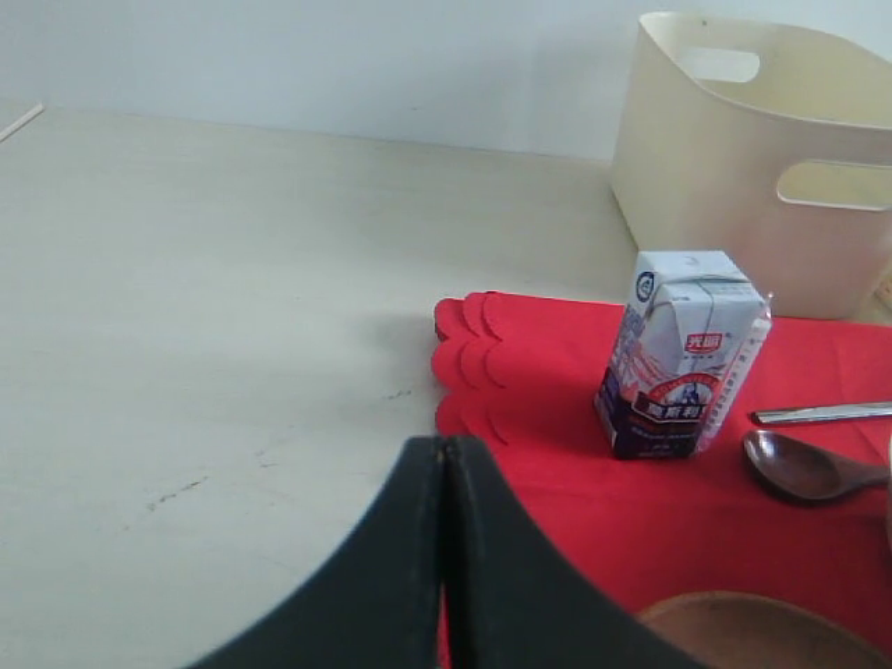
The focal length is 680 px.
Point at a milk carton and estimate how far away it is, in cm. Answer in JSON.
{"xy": [694, 326], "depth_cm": 29.5}
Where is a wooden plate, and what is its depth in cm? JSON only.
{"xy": [732, 630], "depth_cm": 27.6}
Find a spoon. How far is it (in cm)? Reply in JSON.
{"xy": [806, 473], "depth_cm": 34.8}
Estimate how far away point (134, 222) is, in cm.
51.6
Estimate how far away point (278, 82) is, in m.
0.652
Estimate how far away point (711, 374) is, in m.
0.312
